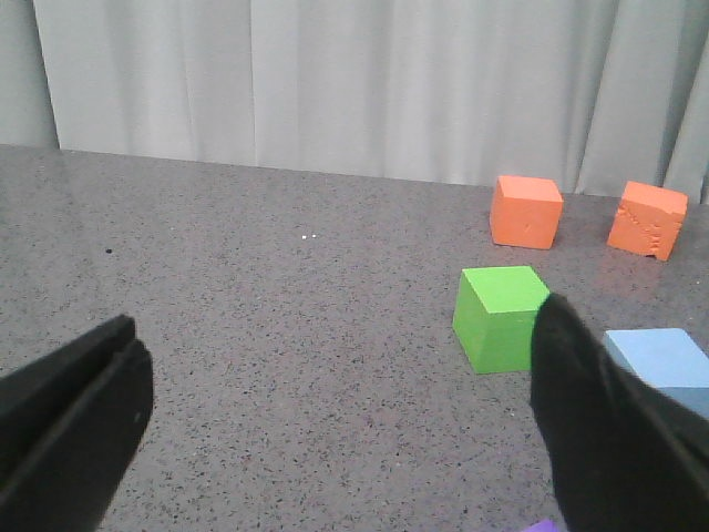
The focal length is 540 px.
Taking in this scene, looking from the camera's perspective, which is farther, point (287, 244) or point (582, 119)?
point (582, 119)

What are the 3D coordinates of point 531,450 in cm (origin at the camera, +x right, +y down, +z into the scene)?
(12.0, 14.3, 37.4)

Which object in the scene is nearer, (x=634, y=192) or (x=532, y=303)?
(x=532, y=303)

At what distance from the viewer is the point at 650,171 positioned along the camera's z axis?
712mm

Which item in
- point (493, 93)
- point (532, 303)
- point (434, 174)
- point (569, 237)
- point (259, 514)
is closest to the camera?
point (259, 514)

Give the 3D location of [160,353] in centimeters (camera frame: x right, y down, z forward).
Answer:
(-15.7, 9.0, 43.9)

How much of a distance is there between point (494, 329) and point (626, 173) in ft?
1.39

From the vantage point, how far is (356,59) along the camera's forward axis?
2.249 ft

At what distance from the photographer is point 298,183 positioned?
72.8 cm

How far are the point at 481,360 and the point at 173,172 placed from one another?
0.50 meters

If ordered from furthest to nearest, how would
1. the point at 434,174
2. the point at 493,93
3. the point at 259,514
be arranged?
the point at 434,174, the point at 493,93, the point at 259,514

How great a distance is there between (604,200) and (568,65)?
18.3cm

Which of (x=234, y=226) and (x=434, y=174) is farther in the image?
(x=434, y=174)

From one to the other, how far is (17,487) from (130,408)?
0.03m

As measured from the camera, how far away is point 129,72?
725 millimetres

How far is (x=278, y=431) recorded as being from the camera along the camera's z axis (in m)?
0.38

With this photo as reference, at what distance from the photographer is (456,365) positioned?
0.44 metres

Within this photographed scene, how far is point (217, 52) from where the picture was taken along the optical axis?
0.70 meters

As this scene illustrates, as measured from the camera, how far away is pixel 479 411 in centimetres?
40.2

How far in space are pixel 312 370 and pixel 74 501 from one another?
1.183 feet

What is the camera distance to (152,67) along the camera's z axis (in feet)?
2.36

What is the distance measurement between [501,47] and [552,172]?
0.18 meters

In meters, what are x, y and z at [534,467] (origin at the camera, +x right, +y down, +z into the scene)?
(0.119, 0.149, 0.363)
